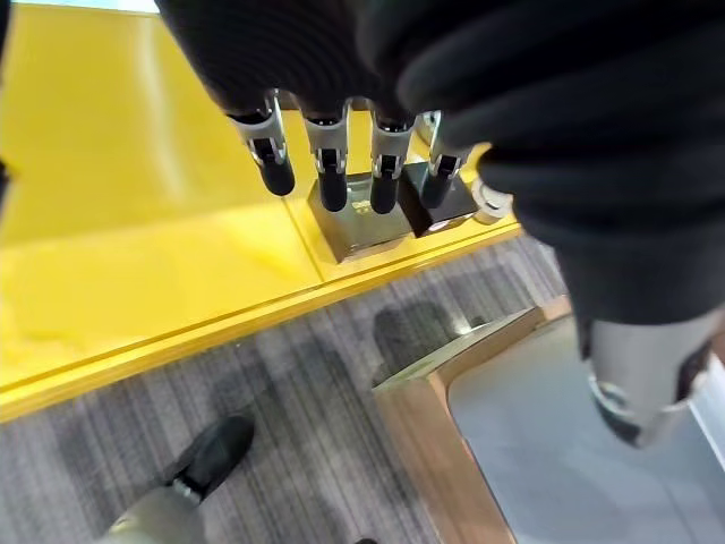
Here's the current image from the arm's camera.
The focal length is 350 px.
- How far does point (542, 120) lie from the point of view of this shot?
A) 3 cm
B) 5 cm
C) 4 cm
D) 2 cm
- B)
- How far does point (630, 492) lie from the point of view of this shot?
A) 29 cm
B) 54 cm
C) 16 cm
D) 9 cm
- A)
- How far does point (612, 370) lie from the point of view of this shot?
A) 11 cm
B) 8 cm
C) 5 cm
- B)
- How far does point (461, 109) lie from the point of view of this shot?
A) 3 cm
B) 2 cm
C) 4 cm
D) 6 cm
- D)
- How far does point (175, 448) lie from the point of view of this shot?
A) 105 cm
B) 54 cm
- B)
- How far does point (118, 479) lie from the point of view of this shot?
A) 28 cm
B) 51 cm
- B)
